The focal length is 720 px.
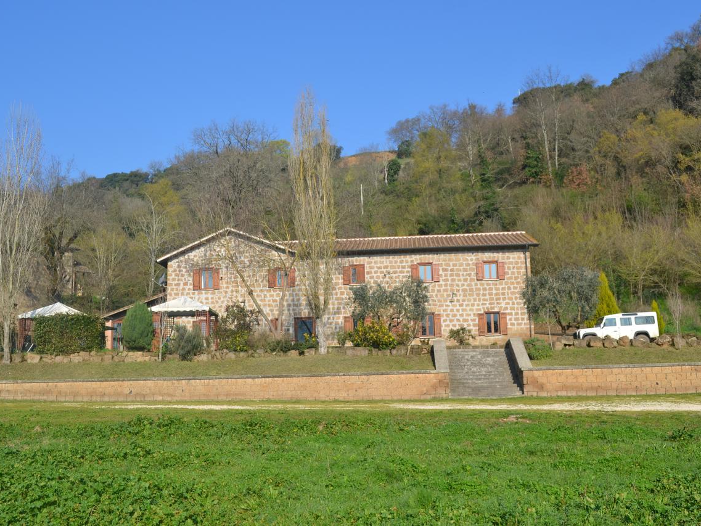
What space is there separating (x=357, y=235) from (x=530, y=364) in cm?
2996

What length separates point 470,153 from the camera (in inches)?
2697

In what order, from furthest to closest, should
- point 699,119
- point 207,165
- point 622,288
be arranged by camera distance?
point 207,165, point 699,119, point 622,288

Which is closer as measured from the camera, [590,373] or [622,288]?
[590,373]

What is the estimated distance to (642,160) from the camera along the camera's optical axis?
5424 centimetres

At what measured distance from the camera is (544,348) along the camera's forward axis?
28414mm

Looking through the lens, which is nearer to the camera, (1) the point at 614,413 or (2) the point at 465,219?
(1) the point at 614,413

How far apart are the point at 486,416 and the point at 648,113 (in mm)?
52386

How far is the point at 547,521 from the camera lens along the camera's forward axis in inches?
345

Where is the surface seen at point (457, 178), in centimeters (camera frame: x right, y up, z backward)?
(955, 753, -6440)

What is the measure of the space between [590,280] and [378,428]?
65.2 feet

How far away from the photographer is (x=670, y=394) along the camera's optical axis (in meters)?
24.0

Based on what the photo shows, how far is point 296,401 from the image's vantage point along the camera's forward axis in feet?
83.2

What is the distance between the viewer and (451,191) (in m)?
61.3

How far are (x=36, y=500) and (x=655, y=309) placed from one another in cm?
3426

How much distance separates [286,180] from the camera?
61.2m

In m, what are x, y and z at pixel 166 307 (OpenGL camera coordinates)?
(-9.12, -2.19, -35.52)

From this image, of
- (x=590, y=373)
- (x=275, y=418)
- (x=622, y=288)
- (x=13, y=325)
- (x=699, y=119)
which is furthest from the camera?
(x=699, y=119)

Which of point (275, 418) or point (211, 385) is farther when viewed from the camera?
point (211, 385)

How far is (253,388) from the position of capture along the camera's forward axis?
26.8m

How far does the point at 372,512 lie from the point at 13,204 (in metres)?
30.0

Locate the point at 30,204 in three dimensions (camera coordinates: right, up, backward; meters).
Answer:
(-15.42, 2.82, -34.52)

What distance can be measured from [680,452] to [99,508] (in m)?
9.43
